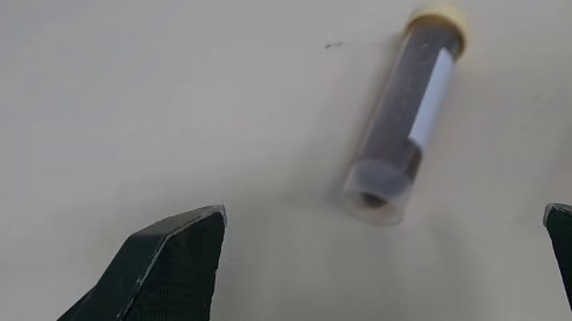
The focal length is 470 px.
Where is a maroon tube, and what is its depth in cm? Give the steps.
Location: (401, 114)
Opposite edges: (376, 103), (434, 124)
Size in the image = sqrt((434 - 376)^2 + (124 - 103)^2) = 62 px
Physical size ≈ 2.7 cm
Depth = focal length * physical size / size in the image = 470 * 2.7 / 62 = 20.5 cm
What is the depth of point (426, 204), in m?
0.200
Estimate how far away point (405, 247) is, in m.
0.189
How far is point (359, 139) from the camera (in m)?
0.225
